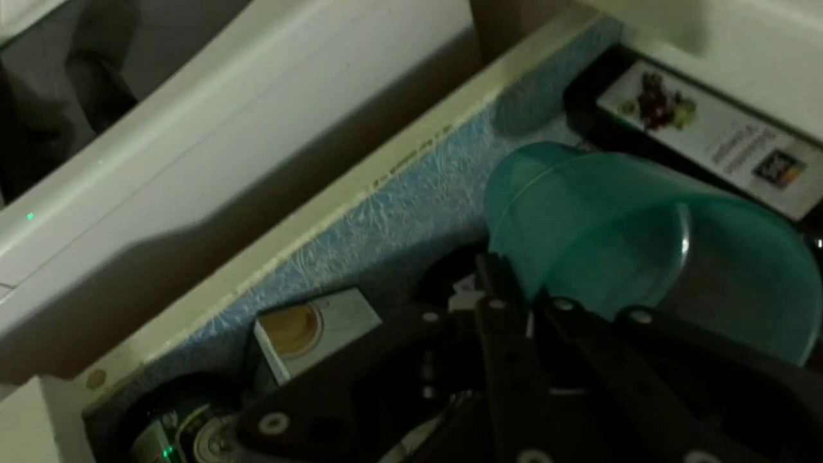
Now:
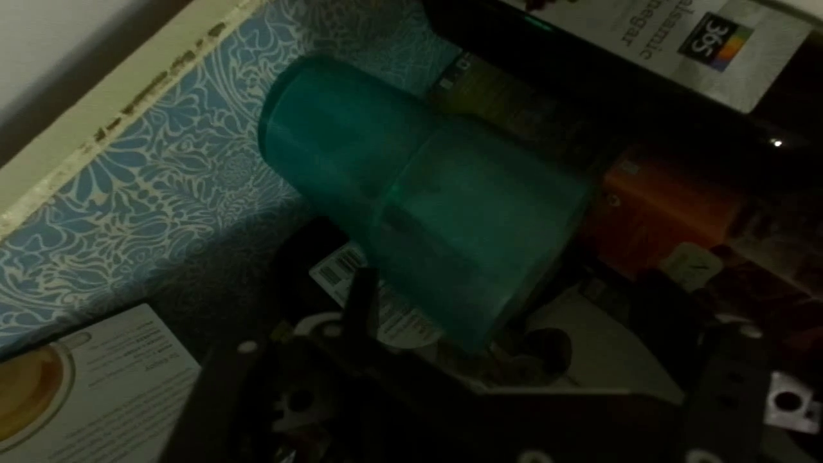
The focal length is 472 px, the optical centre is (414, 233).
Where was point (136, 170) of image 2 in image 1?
[383, 205]
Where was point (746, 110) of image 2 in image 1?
[797, 219]
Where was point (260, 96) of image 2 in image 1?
[456, 168]
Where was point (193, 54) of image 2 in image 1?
[432, 141]
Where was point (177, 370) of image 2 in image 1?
hidden
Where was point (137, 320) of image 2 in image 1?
[352, 297]
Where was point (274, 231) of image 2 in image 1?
[433, 253]
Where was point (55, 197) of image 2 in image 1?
[344, 215]
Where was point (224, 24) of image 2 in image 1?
[451, 125]
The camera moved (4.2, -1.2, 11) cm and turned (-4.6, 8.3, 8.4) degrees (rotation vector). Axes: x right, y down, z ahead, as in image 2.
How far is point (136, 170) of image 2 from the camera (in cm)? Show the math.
Same point in image 1: (383, 205)
Lens distortion: small
Without the rotation = (383, 205) rotated by (4.6, -8.3, -8.4) degrees = (306, 176)
Shift in x = 306 - 136 = 170 px
Pixels from centre = 306 - 414 = -108 px
Depth = (focal length * move right - pixels from centre * move ahead) / shift = (472 * 4.2 - (-108) * 11) / 170 = (1982.4 - (-1188)) / 170 = 3170.4 / 170 = 18.6 cm
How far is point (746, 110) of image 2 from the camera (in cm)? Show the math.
Same point in image 1: (797, 219)
Lens distortion: small
Without the rotation = (797, 219) rotated by (4.6, -8.3, -8.4) degrees = (690, 138)
Shift in x = 690 - 746 = -56 px
Pixels from centre = 690 - 414 = 276 px
Depth = (focal length * move right - pixels from centre * move ahead) / shift = (472 * 4.2 - 276 * 11) / (-56) = (1982.4 - 3036) / (-56) = -1053.6 / (-56) = 18.8 cm
